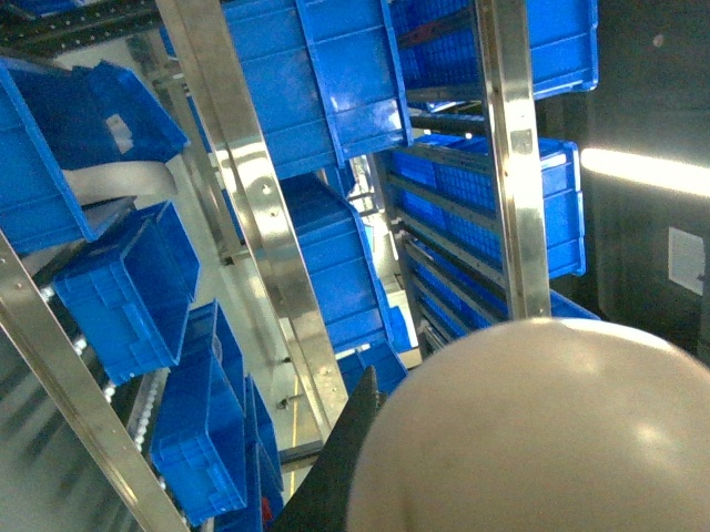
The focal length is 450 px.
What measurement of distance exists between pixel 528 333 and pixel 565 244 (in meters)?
1.105

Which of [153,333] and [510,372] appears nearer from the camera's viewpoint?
[510,372]

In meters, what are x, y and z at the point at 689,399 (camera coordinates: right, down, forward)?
(0.047, 0.018, 0.064)

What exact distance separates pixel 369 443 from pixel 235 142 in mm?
853

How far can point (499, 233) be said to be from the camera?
1.014m

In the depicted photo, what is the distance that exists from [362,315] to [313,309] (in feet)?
0.637

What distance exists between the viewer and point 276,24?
2.792ft

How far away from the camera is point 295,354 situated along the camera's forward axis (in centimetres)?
90.3

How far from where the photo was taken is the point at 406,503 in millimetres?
65

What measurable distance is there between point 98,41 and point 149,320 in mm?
886

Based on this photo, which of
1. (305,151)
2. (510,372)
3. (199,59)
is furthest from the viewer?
(305,151)

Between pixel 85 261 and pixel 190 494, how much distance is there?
0.662m

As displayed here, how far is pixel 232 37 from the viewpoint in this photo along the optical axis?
84.2 centimetres

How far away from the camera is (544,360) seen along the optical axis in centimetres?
7.2

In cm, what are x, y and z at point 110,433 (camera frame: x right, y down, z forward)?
(-59.0, 37.0, 102.2)

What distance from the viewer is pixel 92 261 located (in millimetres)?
1104

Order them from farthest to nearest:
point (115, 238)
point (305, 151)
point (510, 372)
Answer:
point (115, 238) > point (305, 151) > point (510, 372)

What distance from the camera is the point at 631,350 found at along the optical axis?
70 millimetres

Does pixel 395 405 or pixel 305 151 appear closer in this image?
pixel 395 405

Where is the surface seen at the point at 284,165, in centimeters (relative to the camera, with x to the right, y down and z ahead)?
(-16.8, -22.7, 92.5)

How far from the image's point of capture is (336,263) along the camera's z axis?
1068 mm

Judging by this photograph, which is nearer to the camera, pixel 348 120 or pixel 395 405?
pixel 395 405

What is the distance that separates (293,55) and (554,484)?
949 millimetres
